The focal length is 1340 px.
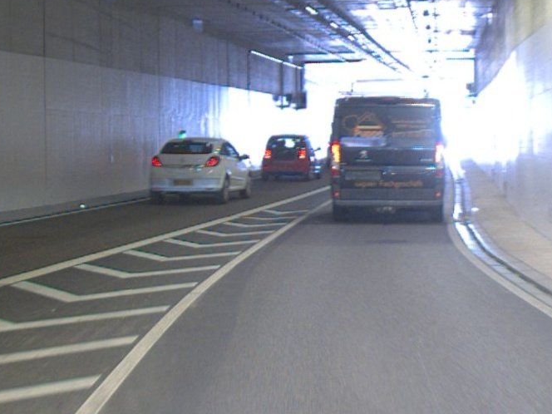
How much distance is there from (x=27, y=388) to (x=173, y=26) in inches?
1283

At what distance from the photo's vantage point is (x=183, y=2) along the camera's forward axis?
37.1 m

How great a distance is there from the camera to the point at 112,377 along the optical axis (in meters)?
8.75

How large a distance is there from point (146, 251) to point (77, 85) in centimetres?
1392

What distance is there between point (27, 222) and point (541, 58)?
9.84m

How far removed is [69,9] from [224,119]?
1689cm

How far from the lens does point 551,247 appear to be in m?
17.8

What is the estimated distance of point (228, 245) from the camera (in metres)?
19.5

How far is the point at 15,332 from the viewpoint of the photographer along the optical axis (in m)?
11.0

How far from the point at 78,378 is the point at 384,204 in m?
14.6

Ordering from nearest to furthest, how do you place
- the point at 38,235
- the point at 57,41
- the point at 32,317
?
the point at 32,317 → the point at 38,235 → the point at 57,41

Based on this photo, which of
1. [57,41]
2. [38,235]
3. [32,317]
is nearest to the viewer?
[32,317]

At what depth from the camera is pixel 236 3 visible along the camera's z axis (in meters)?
37.8

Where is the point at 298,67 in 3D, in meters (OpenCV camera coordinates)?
(1.13, -6.58, 66.91)

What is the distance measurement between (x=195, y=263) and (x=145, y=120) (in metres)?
20.7

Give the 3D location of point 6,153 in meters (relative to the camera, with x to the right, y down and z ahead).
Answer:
(-5.22, -1.03, 27.18)

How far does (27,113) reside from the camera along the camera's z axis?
92.7 ft

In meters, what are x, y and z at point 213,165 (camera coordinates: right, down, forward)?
(-1.35, -0.88, 29.61)

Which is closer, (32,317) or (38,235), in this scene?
(32,317)

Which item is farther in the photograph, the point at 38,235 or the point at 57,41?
the point at 57,41

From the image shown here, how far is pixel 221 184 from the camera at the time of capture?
2985cm

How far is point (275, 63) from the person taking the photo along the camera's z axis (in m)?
59.8
